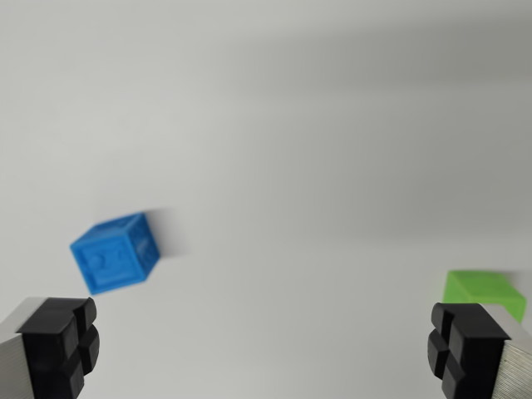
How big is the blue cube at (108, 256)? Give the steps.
Real size ~ 7.3 cm
Endpoints: (79, 267), (154, 240)
Size in pixels = sqrt((154 - 79)**2 + (267 - 240)**2) = 80 px
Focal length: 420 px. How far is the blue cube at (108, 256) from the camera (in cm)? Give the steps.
Depth = focal length * real size / size in pixels = 420 * 7.3 / 80 = 38.3 cm
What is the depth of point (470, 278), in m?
0.417
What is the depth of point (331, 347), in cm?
46.6
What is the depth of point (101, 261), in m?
0.390
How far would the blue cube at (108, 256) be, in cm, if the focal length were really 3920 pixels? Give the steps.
Depth = focal length * real size / size in pixels = 3920 * 7.3 / 80 = 357.7 cm
